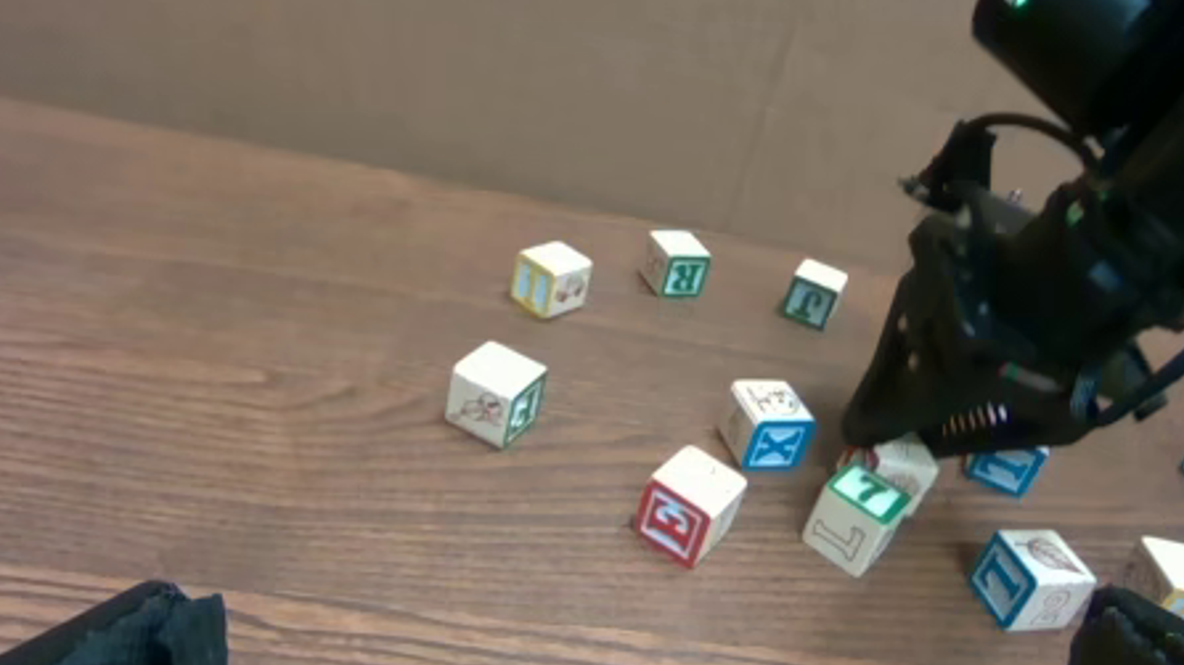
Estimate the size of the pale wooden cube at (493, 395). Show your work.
Real size ~ 3.9 cm
Edge pixels: (474, 435), (514, 354)
Size in pixels = sqrt((514 - 474)**2 + (435 - 354)**2) = 90 px
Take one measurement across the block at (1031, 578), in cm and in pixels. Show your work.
Real size ~ 4.2 cm
Edge pixels: (995, 616), (1066, 544)
Size in pixels = sqrt((1066 - 995)**2 + (616 - 544)**2) = 101 px
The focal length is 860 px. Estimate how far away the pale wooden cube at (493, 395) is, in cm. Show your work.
Distance from the camera = focal length * real size / size in pixels = 860 * 3.9 / 90 = 37.3 cm
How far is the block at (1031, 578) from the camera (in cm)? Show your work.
Distance from the camera = focal length * real size / size in pixels = 860 * 4.2 / 101 = 35.8 cm
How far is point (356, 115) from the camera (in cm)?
59.6
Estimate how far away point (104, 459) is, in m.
0.316
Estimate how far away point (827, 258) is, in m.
0.644
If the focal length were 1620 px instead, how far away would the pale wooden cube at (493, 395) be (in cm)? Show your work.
Distance from the camera = focal length * real size / size in pixels = 1620 * 3.9 / 90 = 70.2 cm
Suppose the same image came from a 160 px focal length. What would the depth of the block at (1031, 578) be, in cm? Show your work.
Distance from the camera = focal length * real size / size in pixels = 160 * 4.2 / 101 = 6.7 cm
